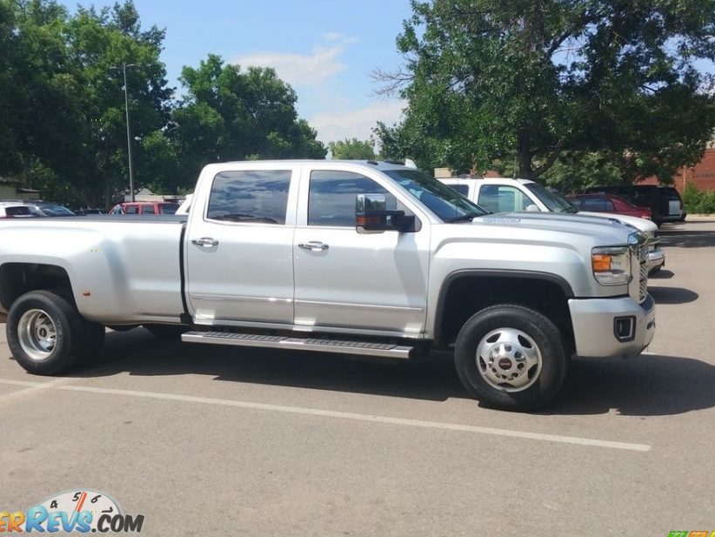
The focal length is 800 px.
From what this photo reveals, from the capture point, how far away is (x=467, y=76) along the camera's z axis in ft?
83.2

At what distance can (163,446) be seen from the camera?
18.0 feet

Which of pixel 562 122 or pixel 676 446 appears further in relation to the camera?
pixel 562 122

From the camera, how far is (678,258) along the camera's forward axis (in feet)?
65.6

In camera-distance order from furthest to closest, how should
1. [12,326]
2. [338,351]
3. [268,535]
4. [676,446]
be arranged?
1. [12,326]
2. [338,351]
3. [676,446]
4. [268,535]

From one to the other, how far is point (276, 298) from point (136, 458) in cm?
202

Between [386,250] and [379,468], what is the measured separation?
200 centimetres

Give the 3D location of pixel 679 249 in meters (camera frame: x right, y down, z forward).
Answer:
(9.11, -0.54, 22.97)

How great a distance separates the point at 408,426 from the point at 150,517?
221cm

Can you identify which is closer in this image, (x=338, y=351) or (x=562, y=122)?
(x=338, y=351)

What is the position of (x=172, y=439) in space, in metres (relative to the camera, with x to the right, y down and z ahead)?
(-1.30, 1.21, 5.63)

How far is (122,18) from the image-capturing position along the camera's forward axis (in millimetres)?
66833

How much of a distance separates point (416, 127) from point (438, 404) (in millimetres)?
21685

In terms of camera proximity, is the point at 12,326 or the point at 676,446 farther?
the point at 12,326

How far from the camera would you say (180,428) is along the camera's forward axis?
19.4 ft

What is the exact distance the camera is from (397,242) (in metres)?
6.46

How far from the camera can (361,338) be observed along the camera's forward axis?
6801 millimetres

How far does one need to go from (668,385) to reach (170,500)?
4458mm

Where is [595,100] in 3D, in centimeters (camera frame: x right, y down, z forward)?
(721, -510, 2450)

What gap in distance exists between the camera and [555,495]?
4.60 meters

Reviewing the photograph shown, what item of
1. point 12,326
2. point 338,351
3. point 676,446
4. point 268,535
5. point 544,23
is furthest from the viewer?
point 544,23

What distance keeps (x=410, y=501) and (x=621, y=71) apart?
885 inches

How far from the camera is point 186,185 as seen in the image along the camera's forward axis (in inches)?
2433
